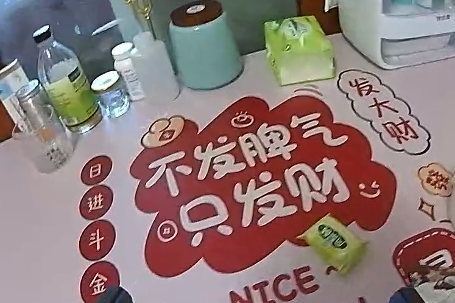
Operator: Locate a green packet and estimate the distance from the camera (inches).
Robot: 333,242, 15.4 in
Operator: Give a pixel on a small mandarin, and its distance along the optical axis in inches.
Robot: small mandarin not visible
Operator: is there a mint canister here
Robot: yes
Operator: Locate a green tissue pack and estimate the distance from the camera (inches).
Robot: 298,52, 22.4 in
